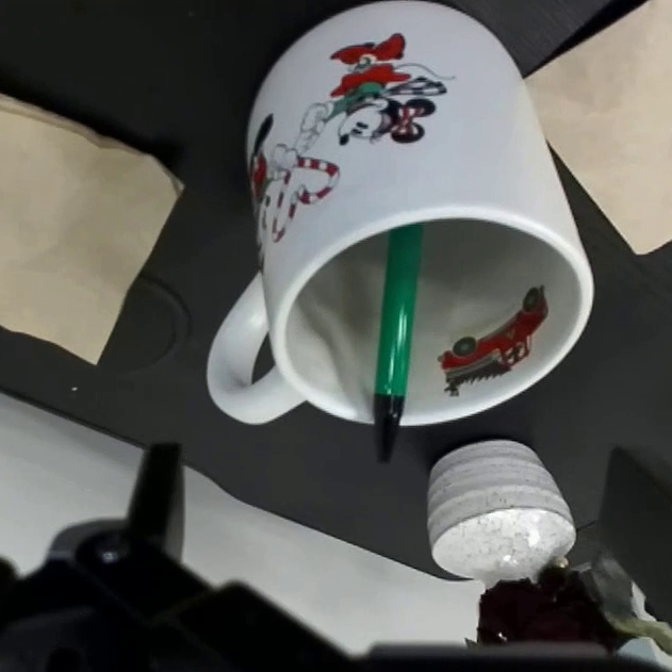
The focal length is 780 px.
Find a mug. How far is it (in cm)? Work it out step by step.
Pixel: (395, 142)
Edge pixels: (256, 210), (571, 215)
Size in pixels = sqrt((571 - 256)**2 + (215 - 210)**2) = 315 px
True size ~ 8.4 cm
Depth = focal length * true size / size in pixels = 780 * 8.4 / 315 = 20.8 cm
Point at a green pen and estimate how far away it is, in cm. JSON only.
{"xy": [391, 395], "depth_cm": 22.9}
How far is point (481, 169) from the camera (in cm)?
18.8
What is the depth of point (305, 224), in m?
0.199
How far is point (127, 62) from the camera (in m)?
0.261
